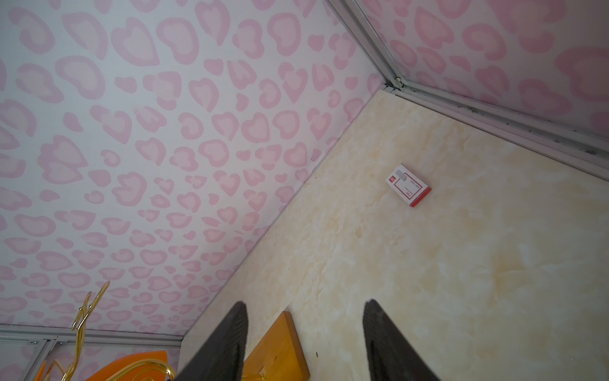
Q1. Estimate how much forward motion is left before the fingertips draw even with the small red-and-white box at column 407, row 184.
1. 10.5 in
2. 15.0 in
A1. 1

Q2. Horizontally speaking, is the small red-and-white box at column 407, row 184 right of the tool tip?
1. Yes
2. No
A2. 1

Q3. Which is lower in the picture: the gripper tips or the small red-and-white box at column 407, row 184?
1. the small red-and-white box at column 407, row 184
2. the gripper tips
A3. 2

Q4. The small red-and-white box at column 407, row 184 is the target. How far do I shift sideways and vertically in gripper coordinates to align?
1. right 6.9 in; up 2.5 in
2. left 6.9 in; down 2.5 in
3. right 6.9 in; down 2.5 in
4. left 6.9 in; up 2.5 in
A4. 3

